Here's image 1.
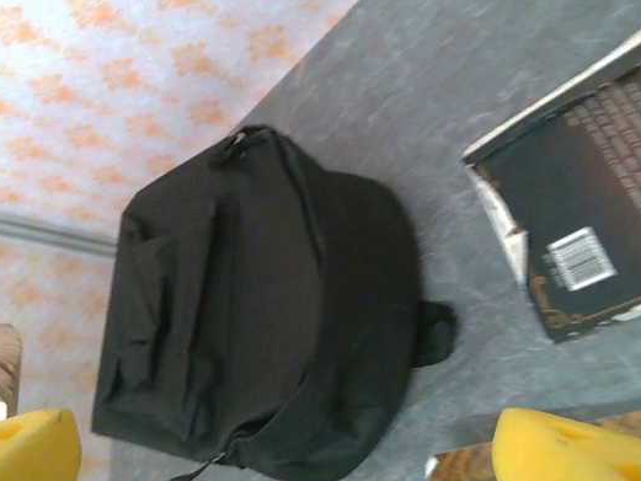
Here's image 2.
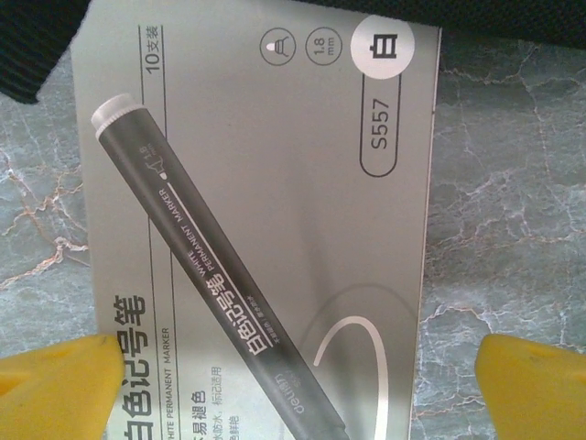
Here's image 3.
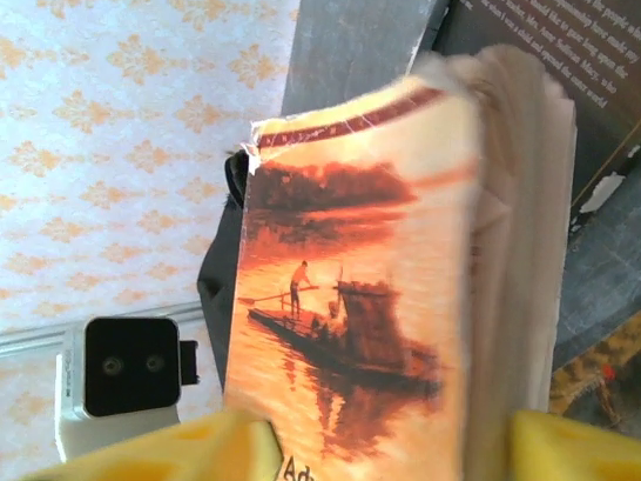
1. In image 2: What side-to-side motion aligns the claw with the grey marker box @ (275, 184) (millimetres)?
Roughly 5 mm to the left for the grey marker box @ (275, 184).
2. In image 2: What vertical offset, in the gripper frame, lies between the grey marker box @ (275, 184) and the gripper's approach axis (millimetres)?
Shift 42 mm up to line up.
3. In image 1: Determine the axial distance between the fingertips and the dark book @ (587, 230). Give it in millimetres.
Approx. 182 mm.
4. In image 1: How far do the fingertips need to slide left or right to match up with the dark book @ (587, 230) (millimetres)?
Best guess: 173 mm to the right.
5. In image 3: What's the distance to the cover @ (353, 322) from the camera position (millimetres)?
Around 115 mm.
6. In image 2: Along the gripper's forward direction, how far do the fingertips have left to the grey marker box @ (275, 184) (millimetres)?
11 mm along the approach axis.
